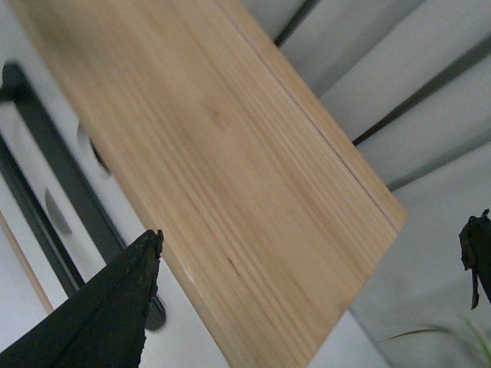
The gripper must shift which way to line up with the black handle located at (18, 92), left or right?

left

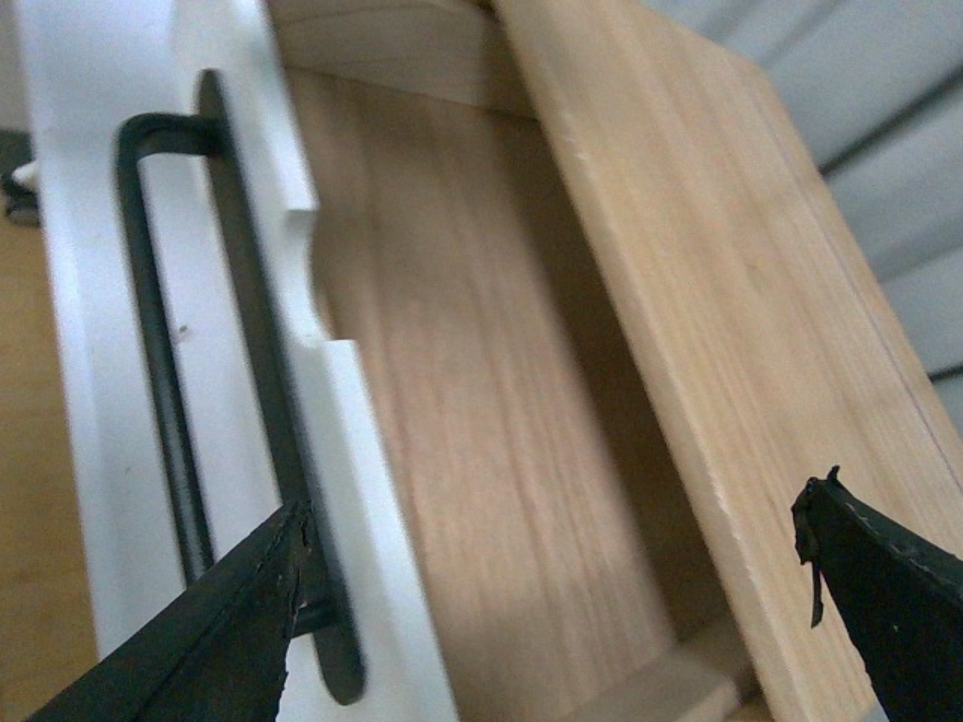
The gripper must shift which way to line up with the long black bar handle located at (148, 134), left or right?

left

